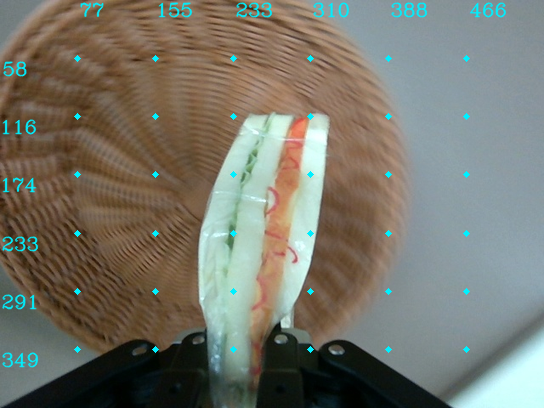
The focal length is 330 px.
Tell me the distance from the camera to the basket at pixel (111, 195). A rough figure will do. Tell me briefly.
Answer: 267 mm or so.
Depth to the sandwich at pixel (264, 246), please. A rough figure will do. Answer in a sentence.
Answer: It's 133 mm away.
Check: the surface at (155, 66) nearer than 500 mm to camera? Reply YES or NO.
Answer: YES
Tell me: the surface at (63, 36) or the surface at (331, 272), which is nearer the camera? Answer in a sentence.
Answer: The surface at (63, 36) is closest.
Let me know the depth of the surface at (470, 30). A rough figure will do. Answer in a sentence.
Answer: That's 241 mm.
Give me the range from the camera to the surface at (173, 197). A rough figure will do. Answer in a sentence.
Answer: It's roughly 270 mm from the lens.
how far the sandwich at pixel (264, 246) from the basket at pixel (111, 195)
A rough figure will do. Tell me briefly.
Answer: 187 mm or so.
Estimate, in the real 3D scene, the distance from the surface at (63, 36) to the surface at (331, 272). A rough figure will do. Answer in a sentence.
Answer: I get 248 mm.
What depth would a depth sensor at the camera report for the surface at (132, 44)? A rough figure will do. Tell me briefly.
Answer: Looks like 224 mm.
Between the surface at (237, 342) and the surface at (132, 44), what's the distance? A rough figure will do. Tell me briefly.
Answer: Looks like 209 mm.
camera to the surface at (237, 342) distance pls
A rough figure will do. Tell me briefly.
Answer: 122 mm.
